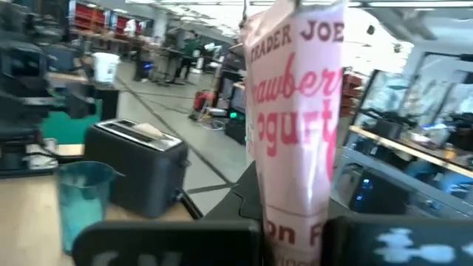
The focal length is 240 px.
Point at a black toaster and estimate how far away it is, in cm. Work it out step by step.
Position in the image: (146, 157)
Edge pixels: (84, 149), (182, 185)
Size in pixels = √((182 - 84)² + (185 - 149)²) = 104 px
Actual size ≈ 24.3 cm
Depth = focal length · actual size / size in pixels = 240 · 24.3 / 104 = 56.1 cm
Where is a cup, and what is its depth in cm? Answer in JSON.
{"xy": [86, 177], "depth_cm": 45.2}
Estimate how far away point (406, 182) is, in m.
2.37
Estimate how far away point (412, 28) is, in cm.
413.6
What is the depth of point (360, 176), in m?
2.61
